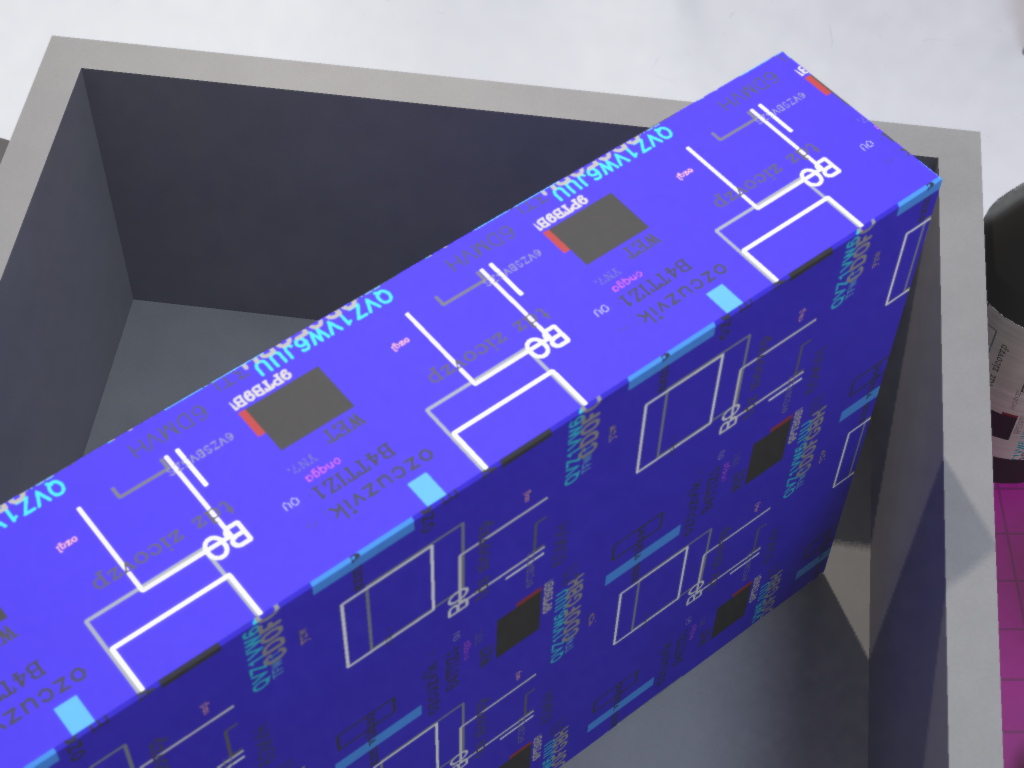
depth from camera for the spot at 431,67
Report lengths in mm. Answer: 1884 mm
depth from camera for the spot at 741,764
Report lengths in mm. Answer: 580 mm
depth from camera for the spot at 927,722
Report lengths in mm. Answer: 489 mm
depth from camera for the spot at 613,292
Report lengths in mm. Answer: 442 mm
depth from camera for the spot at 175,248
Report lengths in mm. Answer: 660 mm
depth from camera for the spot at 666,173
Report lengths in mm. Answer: 466 mm
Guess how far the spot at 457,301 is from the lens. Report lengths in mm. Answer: 440 mm
